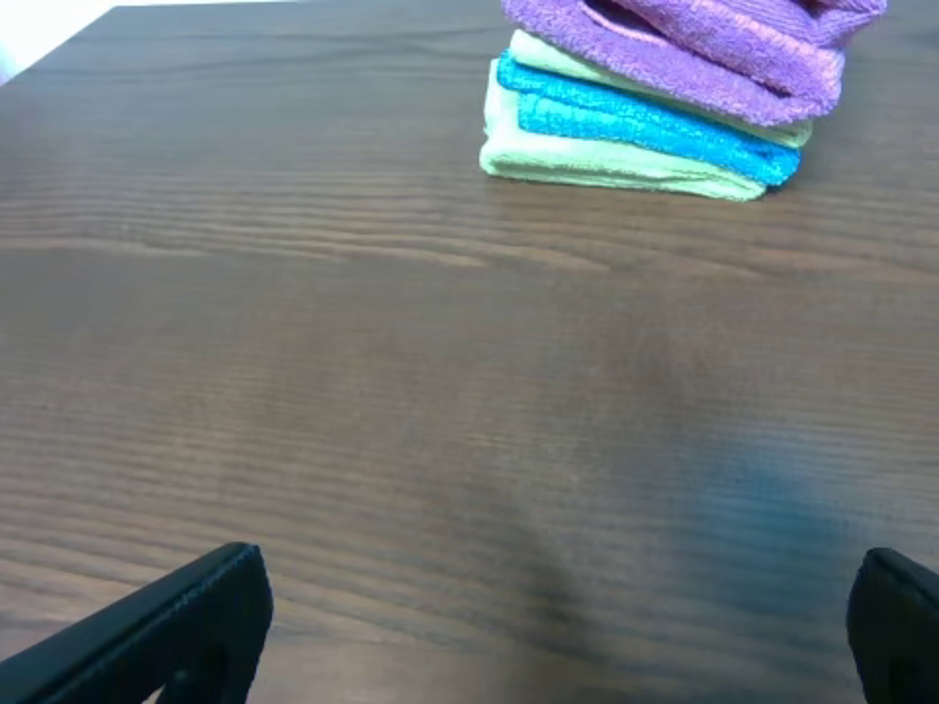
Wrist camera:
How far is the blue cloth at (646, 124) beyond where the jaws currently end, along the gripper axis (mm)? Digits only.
262
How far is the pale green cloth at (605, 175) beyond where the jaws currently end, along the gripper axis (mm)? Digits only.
281
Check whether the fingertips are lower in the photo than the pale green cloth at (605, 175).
yes
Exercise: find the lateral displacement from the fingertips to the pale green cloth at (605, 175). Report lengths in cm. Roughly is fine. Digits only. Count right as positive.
+3
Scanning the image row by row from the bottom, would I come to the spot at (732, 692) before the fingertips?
yes
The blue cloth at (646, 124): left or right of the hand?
right
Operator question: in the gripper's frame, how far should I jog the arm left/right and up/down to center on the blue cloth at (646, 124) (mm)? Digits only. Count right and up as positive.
+47, +36
